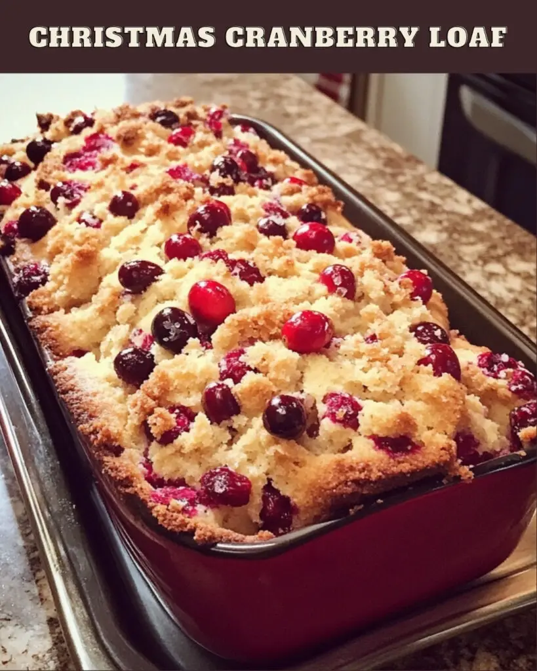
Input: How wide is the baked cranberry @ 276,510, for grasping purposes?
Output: About 11 mm.
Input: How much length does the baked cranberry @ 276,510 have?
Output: About 17 mm.
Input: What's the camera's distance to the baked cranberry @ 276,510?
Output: About 363 mm.
